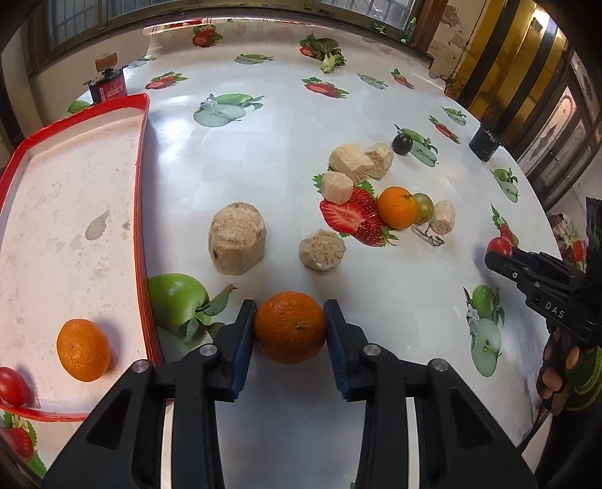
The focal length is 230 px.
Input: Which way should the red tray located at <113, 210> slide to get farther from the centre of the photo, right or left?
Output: left
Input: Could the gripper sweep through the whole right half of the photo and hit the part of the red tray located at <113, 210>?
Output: no
